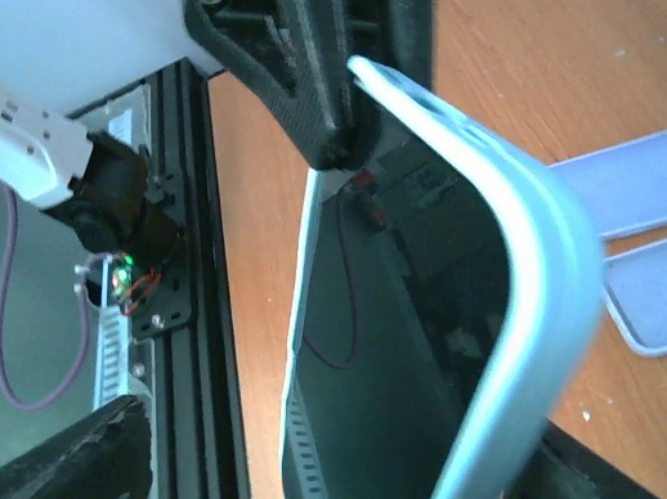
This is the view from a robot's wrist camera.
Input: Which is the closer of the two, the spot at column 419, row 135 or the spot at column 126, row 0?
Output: The spot at column 419, row 135 is closer.
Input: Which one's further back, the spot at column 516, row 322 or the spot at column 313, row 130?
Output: It would be the spot at column 313, row 130.
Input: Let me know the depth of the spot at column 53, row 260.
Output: Somewhere near 0.604 m.
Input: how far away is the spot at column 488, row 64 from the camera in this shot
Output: Roughly 0.508 m.
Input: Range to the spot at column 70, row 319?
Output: It's 0.548 m away.
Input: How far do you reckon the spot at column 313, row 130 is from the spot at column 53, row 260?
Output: roughly 0.608 m
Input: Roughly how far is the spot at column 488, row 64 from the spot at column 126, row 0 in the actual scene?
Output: My estimate is 0.448 m.
